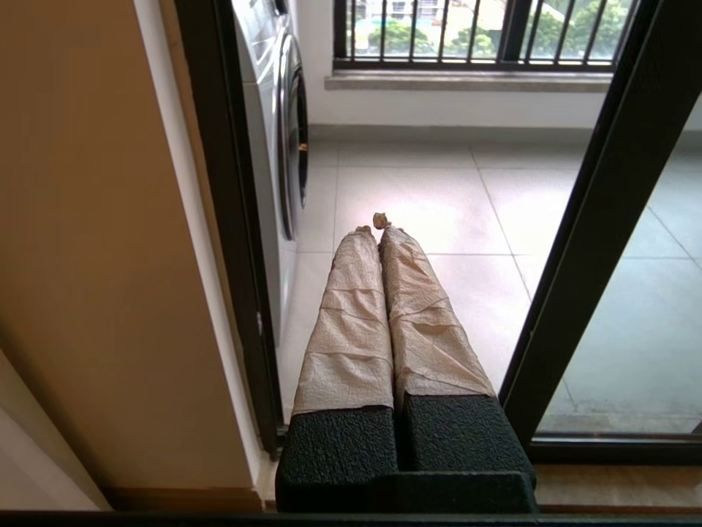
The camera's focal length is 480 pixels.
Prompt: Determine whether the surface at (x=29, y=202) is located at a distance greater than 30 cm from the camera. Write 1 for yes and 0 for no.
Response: 1

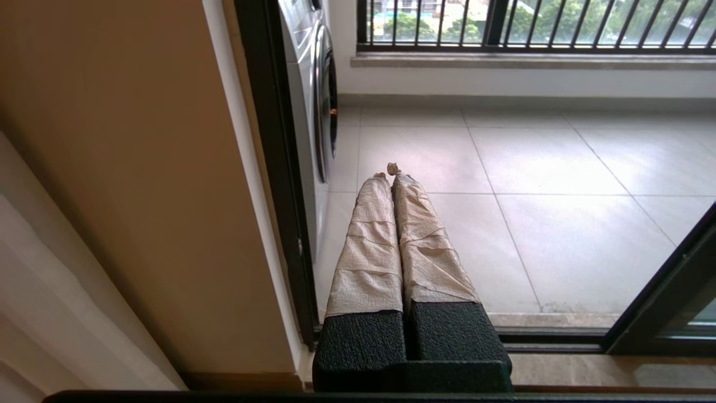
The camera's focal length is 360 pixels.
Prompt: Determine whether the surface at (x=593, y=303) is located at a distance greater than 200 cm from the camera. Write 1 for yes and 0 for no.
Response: 0

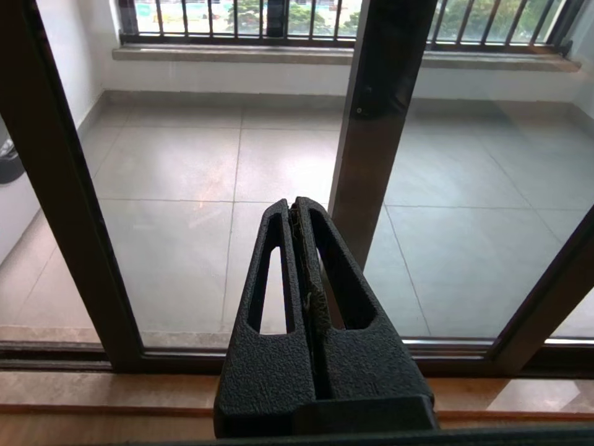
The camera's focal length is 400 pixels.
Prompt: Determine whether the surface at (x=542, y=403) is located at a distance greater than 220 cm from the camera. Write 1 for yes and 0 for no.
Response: 0

